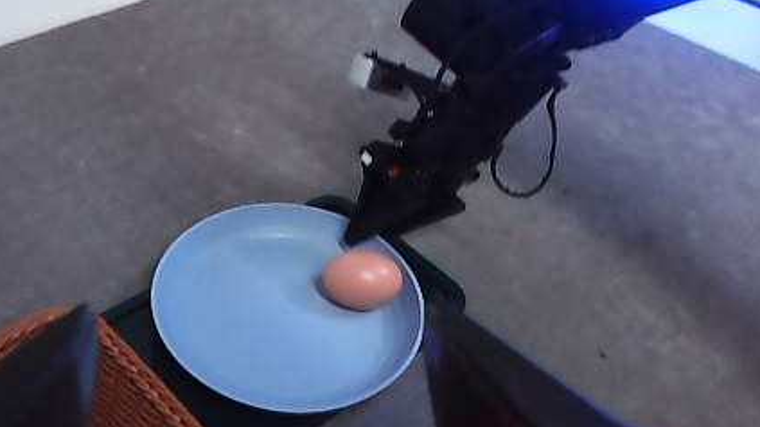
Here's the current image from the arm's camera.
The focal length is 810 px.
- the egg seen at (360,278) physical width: 6.2 centimeters.
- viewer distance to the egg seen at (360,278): 61.9 centimeters.
